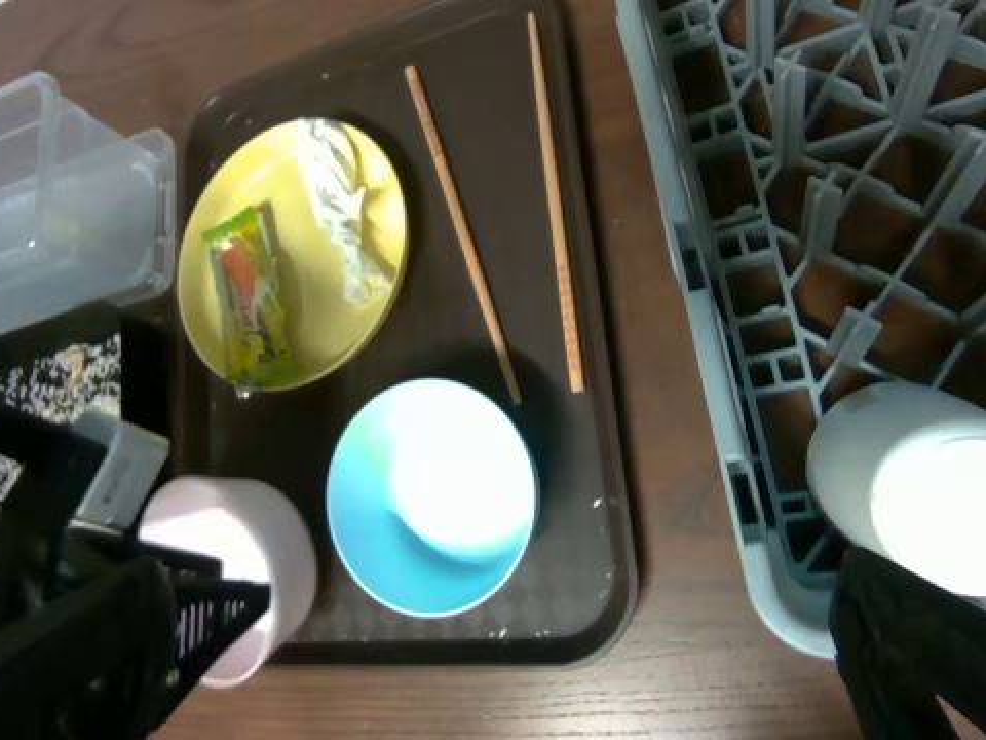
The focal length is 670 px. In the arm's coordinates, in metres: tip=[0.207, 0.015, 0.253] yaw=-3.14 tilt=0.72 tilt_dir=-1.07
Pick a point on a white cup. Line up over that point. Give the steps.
White cup: at (943, 490)
Spot straight below the gripper: (693, 529)
Offset right in the image ≈ 0.088 m
Offset up in the image ≈ 0.019 m
Image right, in the arm's axes = (cos(yaw), sin(yaw)) = (cos(-3.14), sin(-3.14)) = (-1.000, -0.002)
Image up, in the arm's axes = (-sin(yaw), cos(yaw)) = (0.002, -1.000)
Move = offset right * image right + offset up * image up = 0.088 * (-1.000, -0.002) + 0.019 * (0.002, -1.000) = (-0.088, -0.019) m
Goal = tip + move = (0.207, 0.015) + (-0.088, -0.019) = (0.119, -0.004) m
Distance to move = sqrt((-0.088)^2 + (-0.019)^2) = 0.090 m
Lined up before moving (within 0.02 m)? 0.090 >= 0.02, so no
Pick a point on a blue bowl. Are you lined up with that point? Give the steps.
Blue bowl: at (434, 471)
Spot straight below the gripper: (693, 529)
Offset right in the image ≈ -0.141 m
Offset up in the image ≈ 0.029 m
Image right, in the arm's axes = (cos(yaw), sin(yaw)) = (cos(-3.14), sin(-3.14)) = (-1.000, -0.002)
Image up, in the arm's axes = (-sin(yaw), cos(yaw)) = (0.002, -1.000)
Move = offset right * image right + offset up * image up = -0.141 * (-1.000, -0.002) + 0.029 * (0.002, -1.000) = (0.141, -0.029) m
Goal = tip + move = (0.207, 0.015) + (0.141, -0.029) = (0.348, -0.014) m
Distance to move = sqrt(0.141^2 + (-0.029)^2) = 0.144 m
Lined up (within 0.02 m)? 0.144 >= 0.02, so no
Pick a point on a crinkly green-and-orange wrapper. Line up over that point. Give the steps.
Crinkly green-and-orange wrapper: at (255, 329)
Spot straight below the gripper: (693, 529)
Offset right in the image ≈ -0.271 m
Offset up in the image ≈ 0.121 m
Image right, in the arm's axes = (cos(yaw), sin(yaw)) = (cos(-3.14), sin(-3.14)) = (-1.000, -0.002)
Image up, in the arm's axes = (-sin(yaw), cos(yaw)) = (0.002, -1.000)
Move = offset right * image right + offset up * image up = -0.271 * (-1.000, -0.002) + 0.121 * (0.002, -1.000) = (0.271, -0.120) m
Goal = tip + move = (0.207, 0.015) + (0.271, -0.120) = (0.478, -0.105) m
Distance to move = sqrt(0.271^2 + (-0.120)^2) = 0.296 m
Lined up before moving (within 0.02 m)? 0.296 >= 0.02, so no
